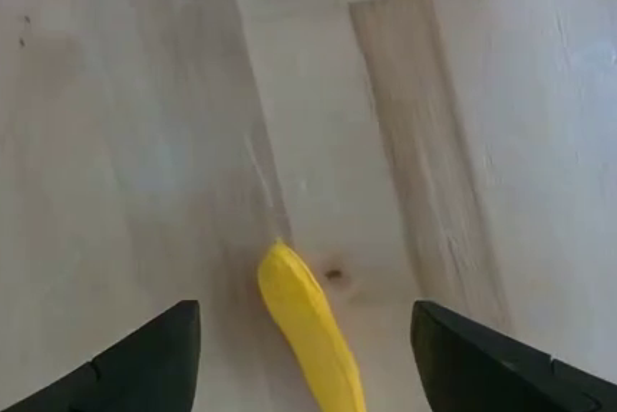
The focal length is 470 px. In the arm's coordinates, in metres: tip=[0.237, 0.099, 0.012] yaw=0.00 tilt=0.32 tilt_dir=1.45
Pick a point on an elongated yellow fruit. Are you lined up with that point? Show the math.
Elongated yellow fruit: pixel (314, 346)
Where the gripper would land: (313, 308)
Offset right in the picture ≈ 0.001 m
Offset up in the picture ≈ -0.011 m
Picture right, in the arm's axes = (cos(yaw), sin(yaw)) = (cos(0.00), sin(0.00)) = (1.000, 0.000)
Picture up, in the arm's axes = (-sin(yaw), cos(yaw)) = (0.000, 1.000)
Move = offset right × picture right + offset up × picture up = 0.001 × (1.000, 0.000) + (-0.011) × (0.000, 1.000) = (0.001, -0.011) m
New position = tip + move = (0.237, 0.099) + (0.001, -0.011) = (0.238, 0.088) m
Length of the move = √(0.001² + (-0.011)²) = 0.011 m
Lined up (within 0.02 m)? 0.011 < 0.02, so yes
